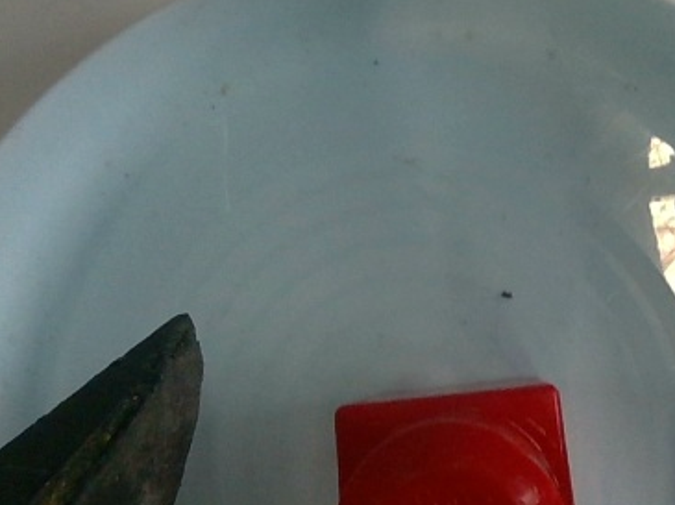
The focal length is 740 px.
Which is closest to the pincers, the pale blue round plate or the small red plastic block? Looks like the small red plastic block.
